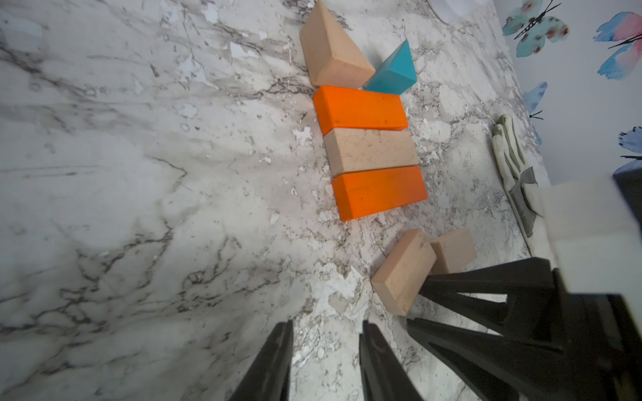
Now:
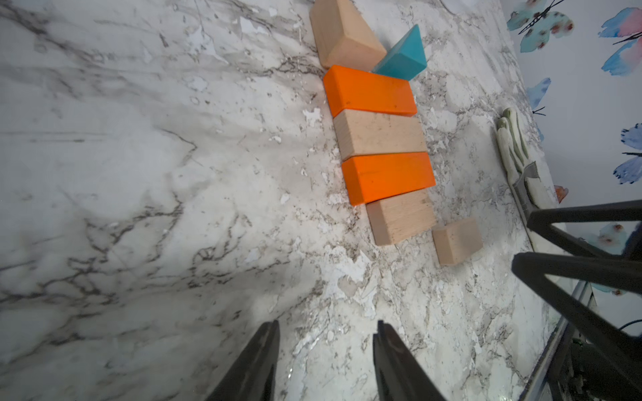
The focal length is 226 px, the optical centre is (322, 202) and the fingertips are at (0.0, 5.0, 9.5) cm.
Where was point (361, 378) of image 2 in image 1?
[352, 395]
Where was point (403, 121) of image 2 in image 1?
[393, 136]
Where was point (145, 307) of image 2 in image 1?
[135, 333]
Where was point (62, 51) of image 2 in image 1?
[55, 88]
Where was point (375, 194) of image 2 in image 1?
[364, 210]
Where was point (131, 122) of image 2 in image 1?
[122, 153]
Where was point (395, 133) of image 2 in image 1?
[386, 148]
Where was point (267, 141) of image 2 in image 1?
[257, 163]
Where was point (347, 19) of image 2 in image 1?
[335, 42]
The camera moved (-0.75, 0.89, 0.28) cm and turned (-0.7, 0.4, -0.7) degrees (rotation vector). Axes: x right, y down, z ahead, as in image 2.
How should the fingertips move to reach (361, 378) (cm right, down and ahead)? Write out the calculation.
Same point in image 1: (352, 395)
Lens distortion: small
With the camera's turn undone = (352, 395) rotated by (0.7, -0.4, 0.7) degrees = (348, 390)
Shift in x = 348 - 361 = -13 px
Pixels from centre = 348 - 322 = 26 px
Depth = (focal length * move right - pixels from centre * move ahead) / shift = (226 * (-0.75) - 26 * 0.28) / (-13) = (-169.5 - 7.28) / (-13) = -176.78 / (-13) = 13.6 cm
Right of the camera ≈ 2.3 cm
Down from the camera ≈ 10.0 cm
Offset = (right, down, depth) - fingertips = (2.3, 10.0, 13.6) - (0.0, 5.0, 9.5) = (2.3, 5.0, 4.1) cm
Between the fingers? no
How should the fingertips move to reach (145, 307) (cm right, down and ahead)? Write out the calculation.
Same point in image 1: (135, 333)
Lens distortion: small
With the camera's turn undone = (135, 333) rotated by (0.7, -0.4, 0.7) degrees = (132, 328)
Shift in y = 328 - 307 = 21 px
Pixels from centre = 328 - 202 = 126 px
Depth = (focal length * move down - pixels from centre * move ahead) / shift = (226 * 0.89 - 126 * 0.28) / 21 = (201.14 - 35.28) / 21 = 165.86 / 21 = 7.9 cm
Right of the camera ≈ -6.2 cm
Down from the camera ≈ 3.5 cm
Offset = (right, down, depth) - fingertips = (-6.2, 3.5, 7.9) - (0.0, 5.0, 9.5) = (-6.2, -1.5, -1.6) cm
Between the fingers? no
